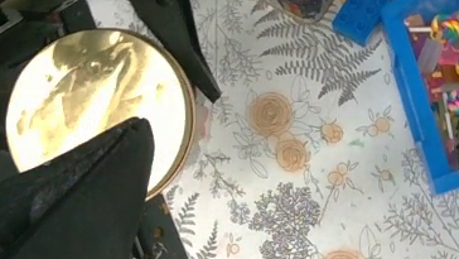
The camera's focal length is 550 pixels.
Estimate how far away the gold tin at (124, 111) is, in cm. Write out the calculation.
Real size: about 8.5 cm
Edges: (13, 88), (193, 126)
Apparent size = sqrt((193 - 13)^2 + (126 - 88)^2) = 184 px
Depth = focal length * real size / apparent size = 550 * 8.5 / 184 = 25.4 cm
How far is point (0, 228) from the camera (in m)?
0.08
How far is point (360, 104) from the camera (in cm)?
48.0
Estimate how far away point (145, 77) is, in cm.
24.7
